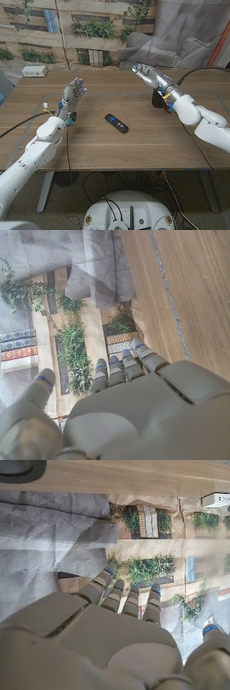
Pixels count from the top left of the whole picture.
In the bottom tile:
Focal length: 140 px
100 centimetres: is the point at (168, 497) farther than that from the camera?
no
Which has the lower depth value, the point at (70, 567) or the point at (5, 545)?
point at (5, 545)
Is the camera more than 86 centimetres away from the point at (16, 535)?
no
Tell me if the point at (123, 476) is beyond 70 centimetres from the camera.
no
